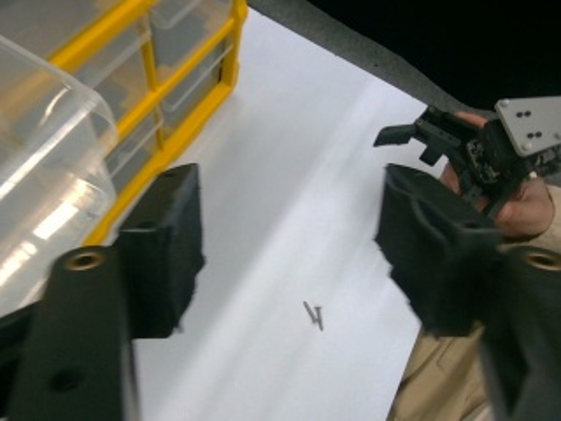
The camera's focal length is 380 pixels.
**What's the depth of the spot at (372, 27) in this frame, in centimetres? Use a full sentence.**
Measured from the camera, the spot at (372, 27) is 136.1 centimetres away.

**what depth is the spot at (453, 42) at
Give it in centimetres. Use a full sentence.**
Measured from the camera, the spot at (453, 42) is 123.4 centimetres away.

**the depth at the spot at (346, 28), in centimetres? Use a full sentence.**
The spot at (346, 28) sits 145.1 centimetres from the camera.

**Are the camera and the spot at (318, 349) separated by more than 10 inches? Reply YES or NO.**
YES

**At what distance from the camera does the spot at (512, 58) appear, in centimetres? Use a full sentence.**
Seen from the camera, the spot at (512, 58) lies at a depth of 117.0 centimetres.

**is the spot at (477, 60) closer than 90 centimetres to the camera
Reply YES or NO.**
NO

